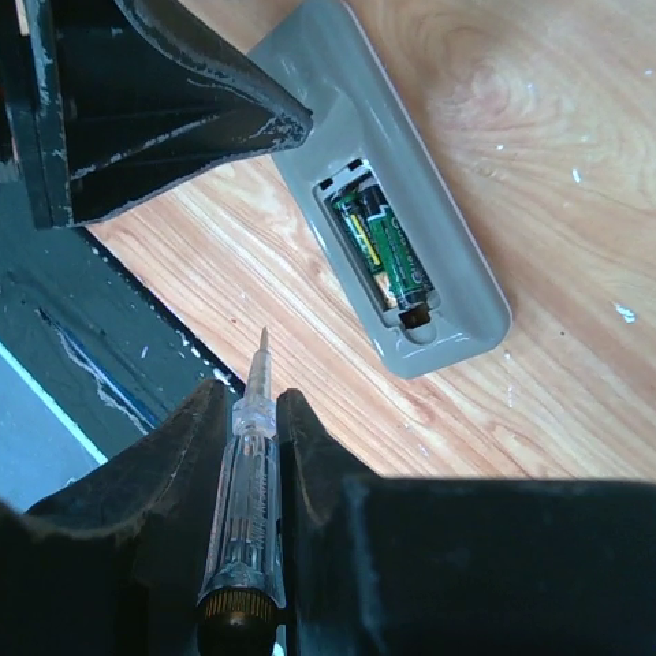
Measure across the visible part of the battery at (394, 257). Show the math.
True span ≈ 4.5 cm
Endpoints: (359, 186), (418, 304)
Span in pixels = sqrt((418 - 359)^2 + (304 - 186)^2) = 132 px
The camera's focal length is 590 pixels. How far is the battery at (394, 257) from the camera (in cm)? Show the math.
Distance = focal length * true span / span in pixels = 590 * 4.5 / 132 = 20.1 cm
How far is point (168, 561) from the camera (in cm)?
6.6
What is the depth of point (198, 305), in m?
0.28
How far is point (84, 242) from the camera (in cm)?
31.4
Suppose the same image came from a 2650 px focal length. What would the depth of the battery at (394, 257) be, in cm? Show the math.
Distance = focal length * true span / span in pixels = 2650 * 4.5 / 132 = 90.3 cm
